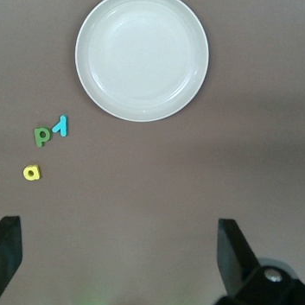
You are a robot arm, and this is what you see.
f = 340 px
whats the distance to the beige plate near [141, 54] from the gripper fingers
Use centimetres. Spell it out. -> thirty-eight centimetres
